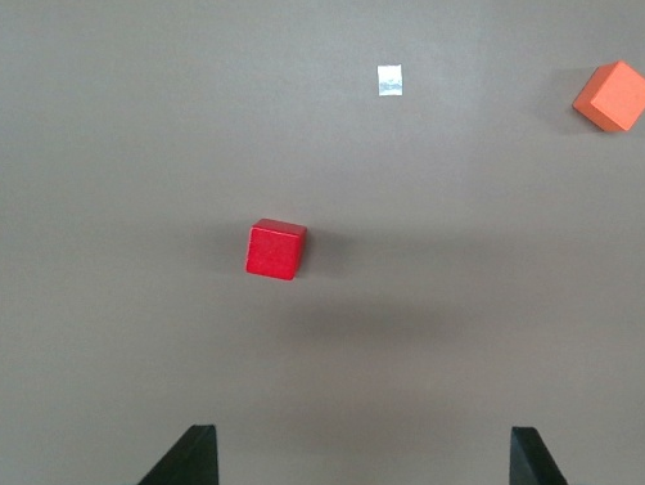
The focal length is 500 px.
Which of the orange-red cube near x=617, y=93 or the red block near x=278, y=243 could be slid right, as the camera sees it, without getting any closer to the other? the orange-red cube
Counting pixel columns from the left edge, does the red block near x=278, y=243 sit in a lower-numbered column than the orange-red cube near x=617, y=93? yes
Working up from the photo's lower edge, would the orange-red cube near x=617, y=93 be met sooner than the red block near x=278, y=243? no
